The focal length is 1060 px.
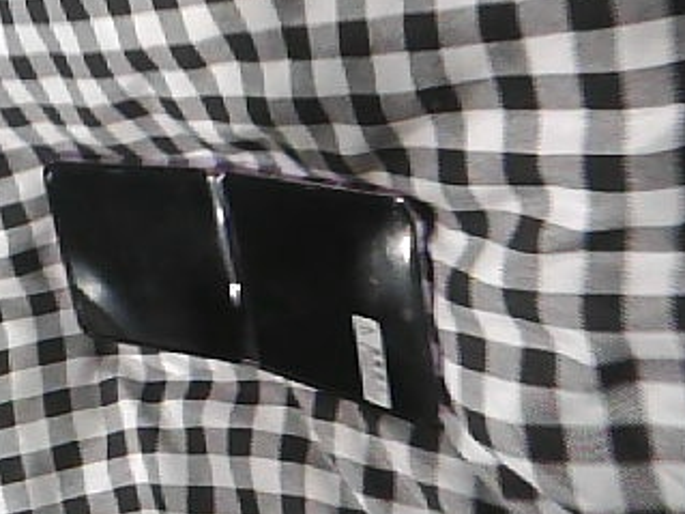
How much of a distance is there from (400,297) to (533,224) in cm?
6.1

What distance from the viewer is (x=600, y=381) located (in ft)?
0.86

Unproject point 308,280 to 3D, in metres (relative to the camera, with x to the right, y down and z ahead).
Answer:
(-0.010, 0.007, 0.327)

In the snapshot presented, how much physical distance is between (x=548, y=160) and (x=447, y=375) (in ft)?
0.26

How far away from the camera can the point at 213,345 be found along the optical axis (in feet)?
1.23

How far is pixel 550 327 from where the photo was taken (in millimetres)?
263

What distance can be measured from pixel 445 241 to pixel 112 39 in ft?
0.38

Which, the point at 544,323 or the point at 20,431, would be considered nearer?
the point at 544,323

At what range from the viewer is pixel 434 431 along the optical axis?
319mm

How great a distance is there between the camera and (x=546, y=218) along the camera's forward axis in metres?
0.25

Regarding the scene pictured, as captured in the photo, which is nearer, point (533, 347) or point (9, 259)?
point (533, 347)

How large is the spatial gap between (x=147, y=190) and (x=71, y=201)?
0.135 feet

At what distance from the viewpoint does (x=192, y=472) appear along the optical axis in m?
0.39

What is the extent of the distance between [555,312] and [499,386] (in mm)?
30

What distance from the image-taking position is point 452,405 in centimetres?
31.1

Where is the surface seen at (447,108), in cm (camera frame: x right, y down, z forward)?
(2.5, -3.5, 25.1)

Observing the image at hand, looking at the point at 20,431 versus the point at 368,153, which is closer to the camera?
the point at 368,153

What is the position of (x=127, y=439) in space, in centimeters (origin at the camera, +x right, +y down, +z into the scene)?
(-8.1, 6.9, 41.3)

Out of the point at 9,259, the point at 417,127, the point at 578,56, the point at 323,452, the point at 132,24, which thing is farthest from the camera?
the point at 9,259

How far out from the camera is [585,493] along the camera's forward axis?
0.896ft

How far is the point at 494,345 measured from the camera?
0.910ft

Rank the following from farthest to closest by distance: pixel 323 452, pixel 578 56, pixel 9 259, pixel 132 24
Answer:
pixel 9 259 → pixel 323 452 → pixel 132 24 → pixel 578 56

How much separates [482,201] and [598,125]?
0.04 meters
